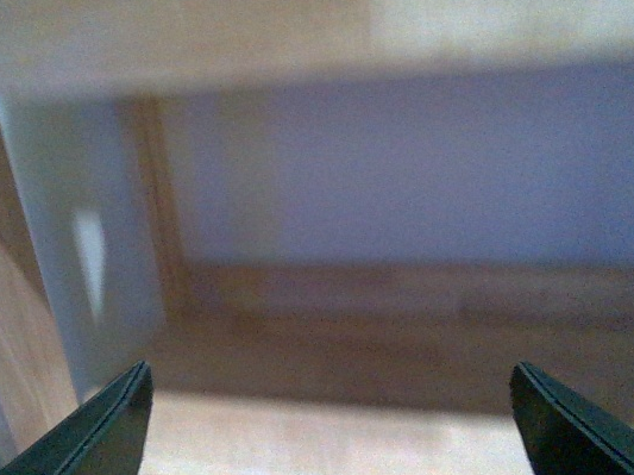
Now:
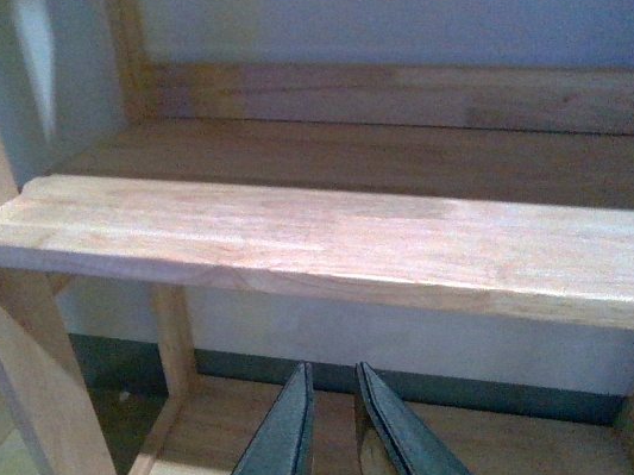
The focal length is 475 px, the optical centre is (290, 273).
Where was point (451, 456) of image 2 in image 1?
on the gripper
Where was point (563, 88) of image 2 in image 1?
[541, 286]
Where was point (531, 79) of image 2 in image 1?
[512, 279]
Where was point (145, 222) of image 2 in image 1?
[189, 454]
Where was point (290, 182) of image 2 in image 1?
[309, 399]
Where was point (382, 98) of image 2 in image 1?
[385, 294]
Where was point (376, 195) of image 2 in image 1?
[382, 415]
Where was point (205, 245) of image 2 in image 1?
out of view
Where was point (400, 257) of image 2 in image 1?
out of view
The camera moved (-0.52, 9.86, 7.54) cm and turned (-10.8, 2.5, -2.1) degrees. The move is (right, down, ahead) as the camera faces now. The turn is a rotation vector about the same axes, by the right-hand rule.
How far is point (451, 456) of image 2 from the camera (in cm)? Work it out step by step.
In image 1: it moves with the camera, so can't triangulate
Depth ≈ 7.1 cm
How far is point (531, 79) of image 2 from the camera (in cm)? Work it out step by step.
In image 1: (512, 279)
Lens distortion: small
Corrected for the turn = (512, 279) rotated by (10.8, -2.5, 2.1) degrees = (491, 197)
Shift in y = 197 - 79 = 118 px
Pixels from centre = 197 - 273 = -76 px
Depth = (focal length * move down - pixels from centre * move ahead) / shift = (475 * 9.86 - (-76) * 7.54) / 118 = (4683.5 - (-573.04)) / 118 = 5256.54 / 118 = 44.5 cm
